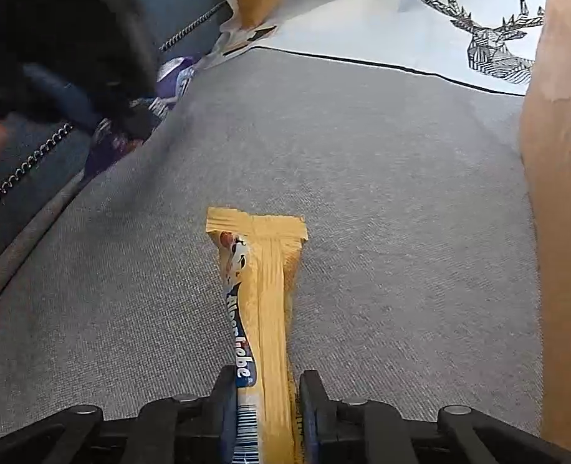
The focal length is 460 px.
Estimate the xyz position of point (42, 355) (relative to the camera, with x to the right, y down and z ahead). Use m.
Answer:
(-0.107, 0.053, 0.179)

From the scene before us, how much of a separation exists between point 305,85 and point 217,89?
0.064 metres

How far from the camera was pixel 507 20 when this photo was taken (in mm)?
410

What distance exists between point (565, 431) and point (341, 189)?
0.159 m

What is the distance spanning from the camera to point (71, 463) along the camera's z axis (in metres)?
0.066

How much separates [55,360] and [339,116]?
0.712 feet

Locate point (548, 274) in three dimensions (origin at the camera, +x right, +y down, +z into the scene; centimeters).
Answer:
(11.4, 1.6, 17.8)

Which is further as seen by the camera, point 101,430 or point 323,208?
point 323,208

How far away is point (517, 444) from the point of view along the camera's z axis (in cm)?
7.3

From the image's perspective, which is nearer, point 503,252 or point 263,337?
point 263,337

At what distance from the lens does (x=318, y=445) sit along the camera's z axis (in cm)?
8.6

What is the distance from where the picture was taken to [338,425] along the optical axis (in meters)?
0.091

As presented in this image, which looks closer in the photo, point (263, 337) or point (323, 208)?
point (263, 337)

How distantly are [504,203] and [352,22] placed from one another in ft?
0.881

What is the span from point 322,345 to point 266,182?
4.11 inches

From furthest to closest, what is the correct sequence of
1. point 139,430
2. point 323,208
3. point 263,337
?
1. point 323,208
2. point 263,337
3. point 139,430

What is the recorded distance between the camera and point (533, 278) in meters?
0.192

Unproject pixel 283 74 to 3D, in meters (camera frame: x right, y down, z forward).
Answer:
(-0.001, -0.119, 0.336)

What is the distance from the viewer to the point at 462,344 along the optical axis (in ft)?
0.563

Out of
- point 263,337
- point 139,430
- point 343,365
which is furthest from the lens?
point 343,365

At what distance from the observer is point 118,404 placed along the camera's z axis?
0.162m

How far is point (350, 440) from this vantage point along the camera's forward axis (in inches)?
3.33

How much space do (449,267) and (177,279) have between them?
0.401 ft
